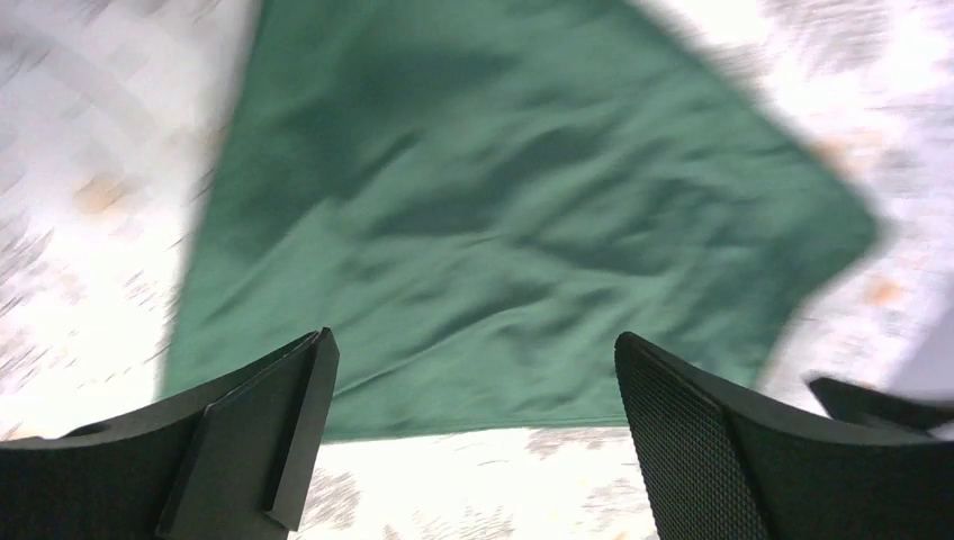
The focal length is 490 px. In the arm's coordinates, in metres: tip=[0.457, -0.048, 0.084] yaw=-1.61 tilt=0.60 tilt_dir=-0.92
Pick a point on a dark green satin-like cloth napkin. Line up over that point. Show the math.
Dark green satin-like cloth napkin: at (507, 191)
Going straight down, the gripper lands at: (389, 242)
Offset right in the picture ≈ 0.059 m
Offset up in the picture ≈ 0.013 m
Picture right, in the arm's axes = (cos(yaw), sin(yaw)) = (cos(-1.61), sin(-1.61)) = (-0.039, -0.999)
Picture up, in the arm's axes = (-sin(yaw), cos(yaw)) = (0.999, -0.039)
Move = offset right × picture right + offset up × picture up = 0.059 × (-0.039, -0.999) + 0.013 × (0.999, -0.039) = (0.011, -0.059) m
Goal = tip + move = (0.457, -0.048) + (0.011, -0.059) = (0.468, -0.107) m
Distance to move = √(0.011² + (-0.059)²) = 0.060 m
Already lined up (within 0.02 m)? 0.060 ≥ 0.02, so no
